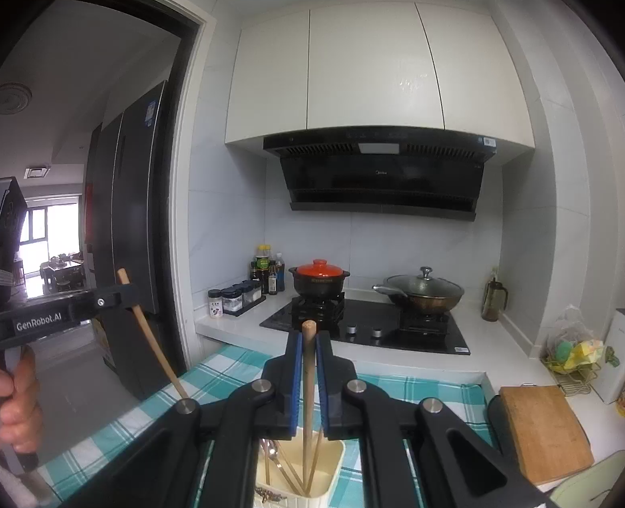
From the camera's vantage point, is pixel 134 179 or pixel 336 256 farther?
pixel 336 256

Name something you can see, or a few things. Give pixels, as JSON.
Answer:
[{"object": "wooden cutting board", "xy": [547, 431]}]

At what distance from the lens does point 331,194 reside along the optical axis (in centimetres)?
110.1

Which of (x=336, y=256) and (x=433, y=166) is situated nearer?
(x=433, y=166)

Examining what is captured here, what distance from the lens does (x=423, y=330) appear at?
0.785 meters

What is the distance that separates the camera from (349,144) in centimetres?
83.4

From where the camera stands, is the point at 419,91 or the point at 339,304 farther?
the point at 339,304

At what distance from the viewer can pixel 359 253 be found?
1.190m

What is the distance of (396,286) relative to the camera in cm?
82.4

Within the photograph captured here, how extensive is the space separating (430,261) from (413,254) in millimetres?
91

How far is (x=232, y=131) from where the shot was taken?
3.021 ft

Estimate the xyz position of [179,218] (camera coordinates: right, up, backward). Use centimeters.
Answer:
(-45.4, 12.8, -75.2)

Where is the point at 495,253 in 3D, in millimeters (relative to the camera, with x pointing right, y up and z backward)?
(887, 22, -950)

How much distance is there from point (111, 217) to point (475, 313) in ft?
6.135

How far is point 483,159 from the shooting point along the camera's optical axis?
71.2cm

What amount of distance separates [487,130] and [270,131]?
80.4 cm

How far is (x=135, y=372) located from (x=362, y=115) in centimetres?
169.9

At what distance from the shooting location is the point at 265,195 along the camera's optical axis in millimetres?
1313
